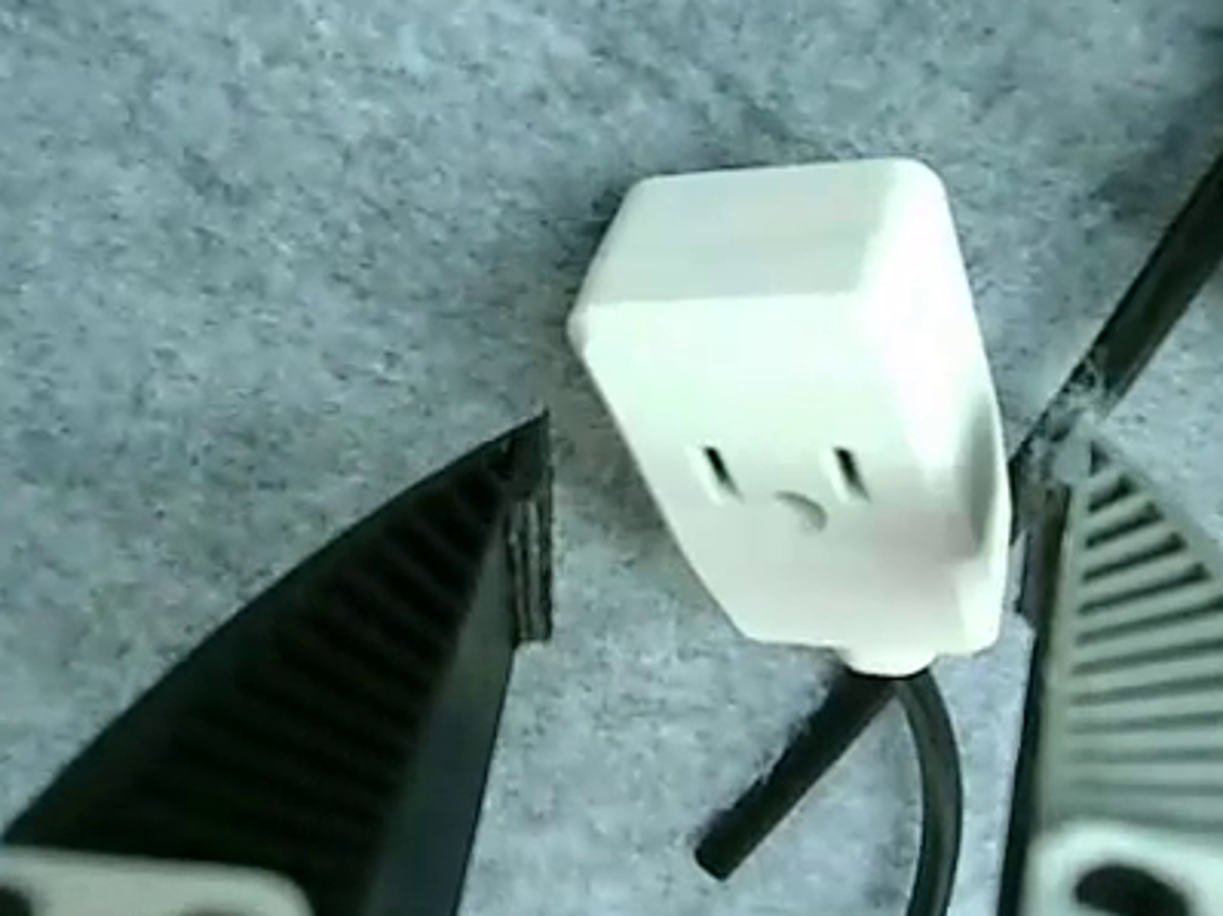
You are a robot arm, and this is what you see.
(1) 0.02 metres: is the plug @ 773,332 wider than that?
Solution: Yes
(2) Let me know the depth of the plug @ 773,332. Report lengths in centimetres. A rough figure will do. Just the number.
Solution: 11
